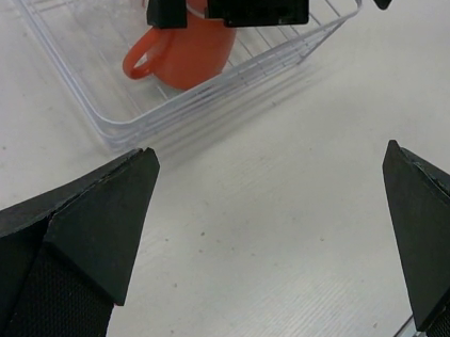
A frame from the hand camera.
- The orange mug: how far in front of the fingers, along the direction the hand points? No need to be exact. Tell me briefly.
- 19 centimeters forward.
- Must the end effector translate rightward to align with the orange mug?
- no
